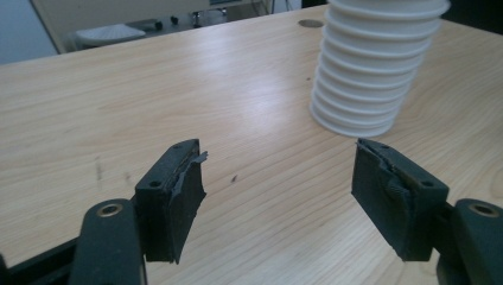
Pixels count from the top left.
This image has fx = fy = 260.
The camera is 16.6 cm above the table.
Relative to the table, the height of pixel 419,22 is 10.6 cm.
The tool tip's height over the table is 8.3 cm.
